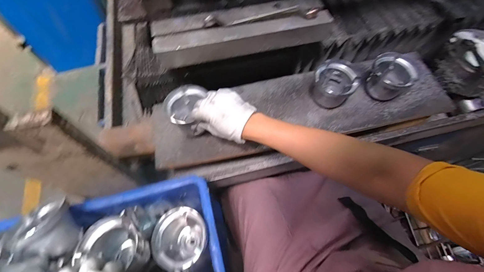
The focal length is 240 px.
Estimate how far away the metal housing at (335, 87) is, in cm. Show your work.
Edges: (312, 84), (360, 84)
Actual span ≈ 10.9 cm
Span in pixels = 360 - 312 = 48 px
Depth = focal length · actual span / span in pixels = 240 · 10.9 / 48 = 54.5 cm
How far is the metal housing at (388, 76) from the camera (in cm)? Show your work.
Edges: (366, 78), (418, 78)
Actual span ≈ 12.1 cm
Span in pixels = 418 - 366 = 52 px
Depth = focal length · actual span / span in pixels = 240 · 12.1 / 52 = 55.8 cm
